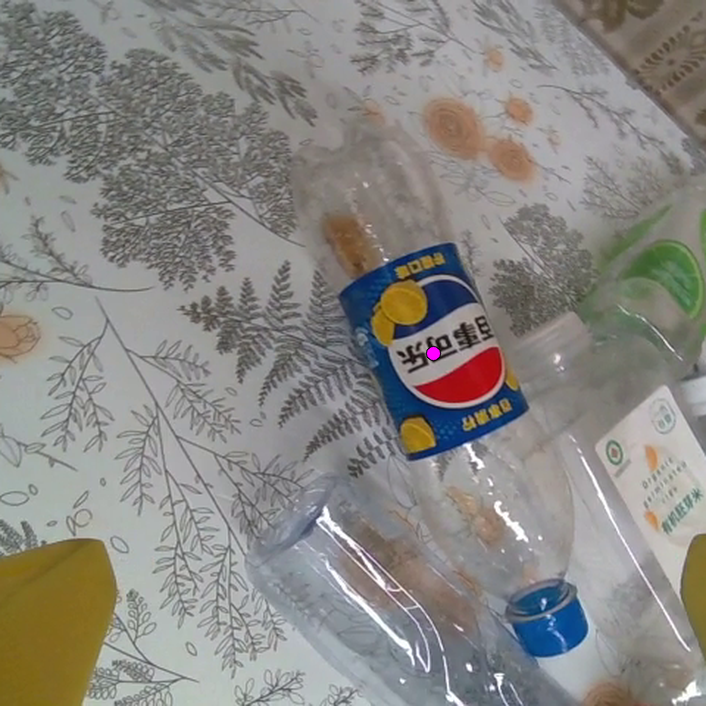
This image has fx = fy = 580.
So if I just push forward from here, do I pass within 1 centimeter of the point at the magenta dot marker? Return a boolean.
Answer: false
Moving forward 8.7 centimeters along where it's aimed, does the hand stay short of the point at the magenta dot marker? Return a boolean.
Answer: true
